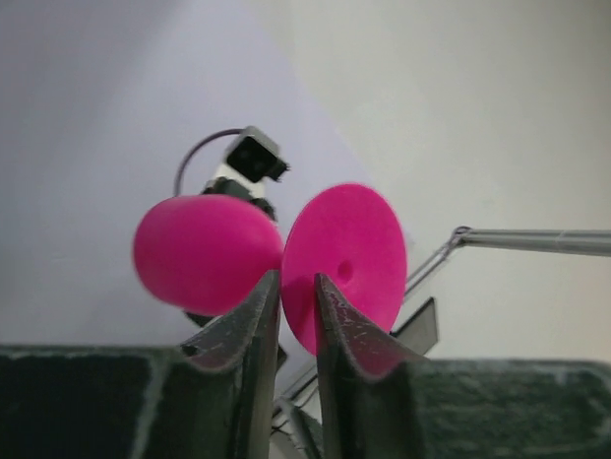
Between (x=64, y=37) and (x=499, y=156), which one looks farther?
(x=499, y=156)

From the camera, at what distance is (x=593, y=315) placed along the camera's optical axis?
1.192m

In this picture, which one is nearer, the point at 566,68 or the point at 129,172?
the point at 129,172

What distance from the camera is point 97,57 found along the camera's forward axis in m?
0.811

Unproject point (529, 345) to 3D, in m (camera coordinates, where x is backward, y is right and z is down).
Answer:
(-1.132, 0.663, 0.342)

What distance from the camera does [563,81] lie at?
3.821 ft

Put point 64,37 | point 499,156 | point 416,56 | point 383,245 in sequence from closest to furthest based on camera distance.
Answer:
point 383,245 → point 64,37 → point 416,56 → point 499,156

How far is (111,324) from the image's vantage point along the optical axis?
2.706 ft

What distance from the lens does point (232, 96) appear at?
88.0cm

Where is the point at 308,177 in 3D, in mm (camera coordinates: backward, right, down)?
(-939, 7, -126)

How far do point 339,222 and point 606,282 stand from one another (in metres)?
1.408

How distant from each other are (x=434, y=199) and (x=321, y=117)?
389mm

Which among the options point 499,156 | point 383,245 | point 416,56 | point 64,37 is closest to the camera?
point 383,245

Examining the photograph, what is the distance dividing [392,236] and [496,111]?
1122mm

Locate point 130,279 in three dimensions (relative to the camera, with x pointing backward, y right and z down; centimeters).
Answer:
(-83.2, -38.3, 10.8)

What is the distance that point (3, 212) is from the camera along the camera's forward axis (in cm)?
77.8

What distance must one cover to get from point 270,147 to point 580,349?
1280 mm

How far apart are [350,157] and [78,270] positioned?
683mm

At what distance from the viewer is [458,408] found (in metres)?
0.034

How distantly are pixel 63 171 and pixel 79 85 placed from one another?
0.187 meters

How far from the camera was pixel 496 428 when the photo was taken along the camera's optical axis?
0.034m

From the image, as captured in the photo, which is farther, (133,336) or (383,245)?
(133,336)

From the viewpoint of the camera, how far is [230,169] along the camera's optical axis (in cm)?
37.4
